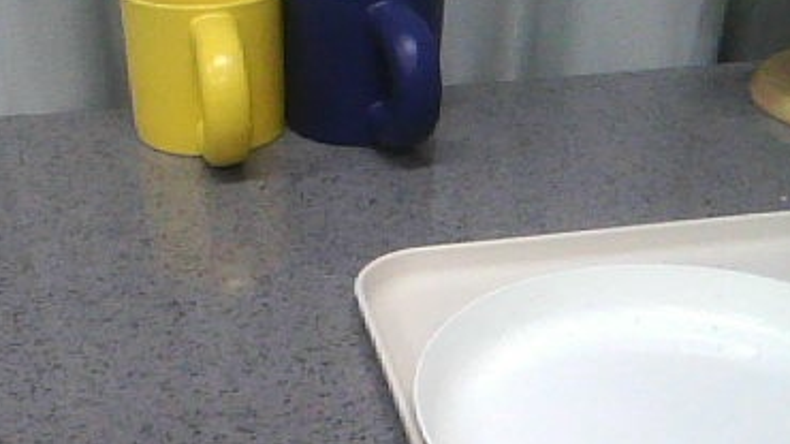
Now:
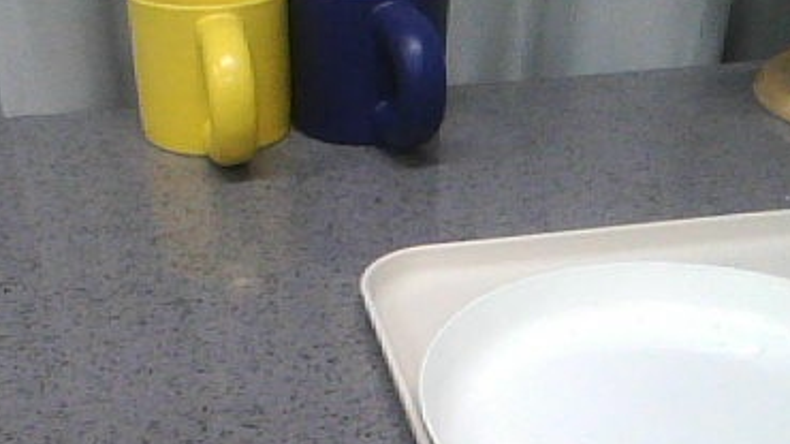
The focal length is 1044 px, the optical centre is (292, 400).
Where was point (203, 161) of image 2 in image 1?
[197, 161]
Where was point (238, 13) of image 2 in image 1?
[232, 13]
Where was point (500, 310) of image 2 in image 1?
[496, 313]
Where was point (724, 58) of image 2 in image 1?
[721, 58]
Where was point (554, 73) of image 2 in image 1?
[549, 73]
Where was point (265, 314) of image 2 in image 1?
[259, 317]
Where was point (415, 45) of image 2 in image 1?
[410, 45]
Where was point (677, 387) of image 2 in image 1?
[674, 390]
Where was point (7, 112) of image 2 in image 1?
out of view
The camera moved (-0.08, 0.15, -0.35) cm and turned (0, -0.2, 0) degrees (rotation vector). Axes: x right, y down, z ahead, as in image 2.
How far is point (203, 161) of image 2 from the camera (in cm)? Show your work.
Same point in image 1: (197, 161)
Lens distortion: small
Without the rotation = (197, 161) rotated by (0, 0.2, 0) degrees = (201, 161)
Parallax in x = 201 - 203 = -2 px, too small to triangulate
Estimated depth ~ 57.7 cm
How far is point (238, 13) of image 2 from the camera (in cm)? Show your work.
Same point in image 1: (232, 13)
Lens distortion: small
Without the rotation = (232, 13) rotated by (0, 0.2, 0) degrees = (236, 13)
Parallax in x = 236 - 238 = -2 px, too small to triangulate
Estimated depth ~ 53.7 cm
